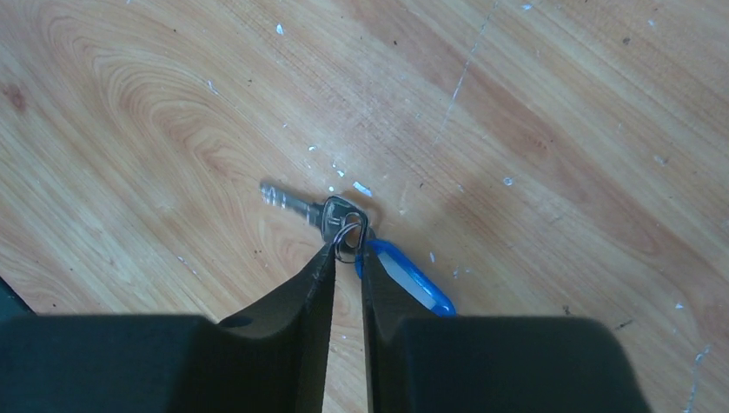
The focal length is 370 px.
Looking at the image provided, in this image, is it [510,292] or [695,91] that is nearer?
[695,91]

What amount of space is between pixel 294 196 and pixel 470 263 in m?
0.077

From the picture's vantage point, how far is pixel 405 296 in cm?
9.1

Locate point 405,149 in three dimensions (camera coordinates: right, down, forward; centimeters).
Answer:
(1.5, -2.1, 14.0)

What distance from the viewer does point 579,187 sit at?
0.411ft

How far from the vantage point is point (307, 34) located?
0.465 ft

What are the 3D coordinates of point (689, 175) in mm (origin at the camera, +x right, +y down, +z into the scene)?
(101, -10, 116)

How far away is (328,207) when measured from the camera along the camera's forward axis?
6.01 inches

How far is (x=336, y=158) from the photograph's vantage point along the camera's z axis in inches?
5.88

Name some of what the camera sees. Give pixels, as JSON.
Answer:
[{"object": "blue tag", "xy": [407, 277]}, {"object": "small ring", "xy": [347, 234]}]

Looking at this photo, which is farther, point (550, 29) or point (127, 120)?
point (127, 120)

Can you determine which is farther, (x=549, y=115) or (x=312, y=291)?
(x=549, y=115)

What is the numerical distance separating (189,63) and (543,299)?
0.172 meters

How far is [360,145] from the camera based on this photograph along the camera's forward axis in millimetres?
145

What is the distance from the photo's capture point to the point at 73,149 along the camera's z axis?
0.192 meters

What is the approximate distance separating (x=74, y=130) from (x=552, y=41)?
0.725ft

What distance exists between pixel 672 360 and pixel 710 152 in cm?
7.1

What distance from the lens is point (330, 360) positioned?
17.2cm
